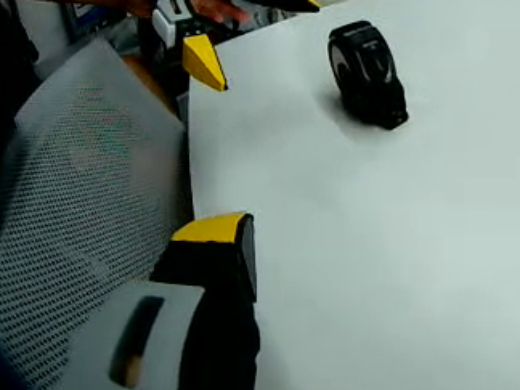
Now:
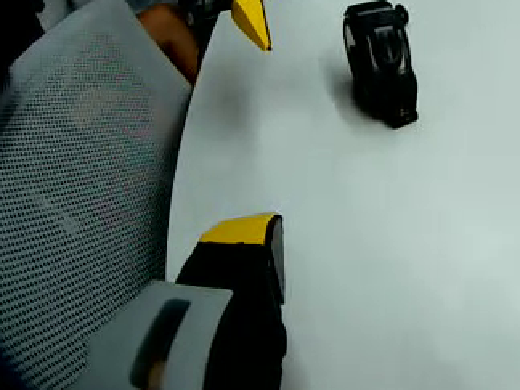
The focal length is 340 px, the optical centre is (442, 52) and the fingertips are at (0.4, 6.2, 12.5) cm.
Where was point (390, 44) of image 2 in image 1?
[378, 55]
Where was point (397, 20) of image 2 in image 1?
[377, 35]
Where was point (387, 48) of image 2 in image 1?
[375, 60]
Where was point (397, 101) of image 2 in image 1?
[388, 105]
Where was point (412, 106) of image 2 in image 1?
[402, 107]
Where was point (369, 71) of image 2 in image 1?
[361, 82]
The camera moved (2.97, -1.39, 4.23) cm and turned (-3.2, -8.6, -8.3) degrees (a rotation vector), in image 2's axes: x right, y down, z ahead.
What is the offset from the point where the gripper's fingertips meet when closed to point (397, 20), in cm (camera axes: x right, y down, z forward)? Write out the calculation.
Same point in image 1: (377, 35)
Lens distortion: small
With the camera's turn undone = (377, 35) rotated by (3.2, 8.6, 8.3) degrees = (433, 11)
Disparity in x = 433 - 397 = 36 px
Pixels from centre = 433 - 442 = -9 px
Depth = (focal length × move right - pixels from centre × move ahead) / disparity = (340 × 2.97 - (-9) × 4.23) / 36 = (1009.8 - (-38.07)) / 36 = 1047.87 / 36 = 29.1 cm
Right of the camera = (x - centre x) × depth / focal length = (397 - 442) × 29.1 / 340 = -3.9 cm
Down from the camera = (y - centre y) × depth / focal length = (20 - 52) × 29.1 / 340 = -2.7 cm
Offset = (right, down, depth) - fingertips = (-3.9, -2.7, 29.1) - (0.4, 6.2, 12.5) = (-4.3, -8.9, 16.6) cm
Between the fingers? no
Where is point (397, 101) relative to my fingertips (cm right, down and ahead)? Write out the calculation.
Same point in image 1: (388, 105)
Lens distortion: small
With the camera's turn undone = (388, 105) rotated by (3.2, 8.6, 8.3) degrees = (434, 81)
Disparity in x = 434 - 397 = 37 px
Pixels from centre = 434 - 442 = -8 px
Depth = (focal length × move right - pixels from centre × move ahead) / disparity = (340 × 2.97 - (-8) × 4.23) / 37 = (1009.8 - (-33.84)) / 37 = 1043.64 / 37 = 28.2 cm
Right of the camera = (x - centre x) × depth / focal length = (397 - 442) × 28.2 / 340 = -3.7 cm
Down from the camera = (y - centre y) × depth / focal length = (101 - 52) × 28.2 / 340 = 4.1 cm
Offset = (right, down, depth) - fingertips = (-3.7, 4.1, 28.2) - (0.4, 6.2, 12.5) = (-4.1, -2.1, 15.7) cm
Between the fingers? no
